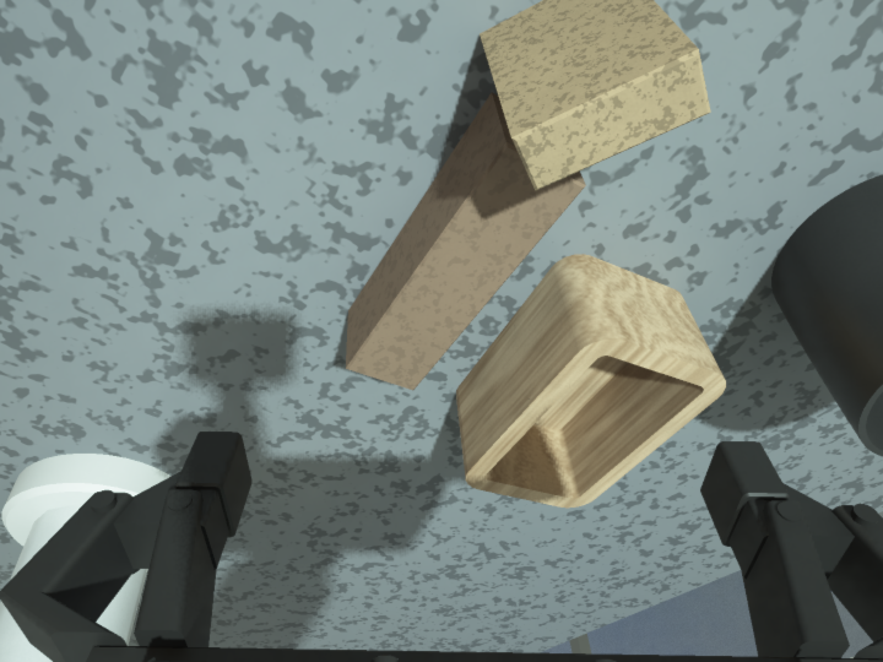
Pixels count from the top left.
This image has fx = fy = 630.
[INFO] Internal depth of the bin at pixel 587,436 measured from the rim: 0.039 m
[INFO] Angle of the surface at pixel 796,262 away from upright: 3 degrees
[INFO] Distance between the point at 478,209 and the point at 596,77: 0.058 m
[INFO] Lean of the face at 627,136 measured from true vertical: 90 degrees
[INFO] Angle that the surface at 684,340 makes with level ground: 90 degrees
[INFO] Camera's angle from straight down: 45 degrees
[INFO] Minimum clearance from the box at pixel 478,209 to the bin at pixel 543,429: 0.033 m
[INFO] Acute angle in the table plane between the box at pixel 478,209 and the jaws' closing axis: 60 degrees
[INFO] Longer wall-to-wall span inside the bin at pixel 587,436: 0.086 m
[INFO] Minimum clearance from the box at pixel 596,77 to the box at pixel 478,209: 0.004 m
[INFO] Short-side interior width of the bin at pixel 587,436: 0.050 m
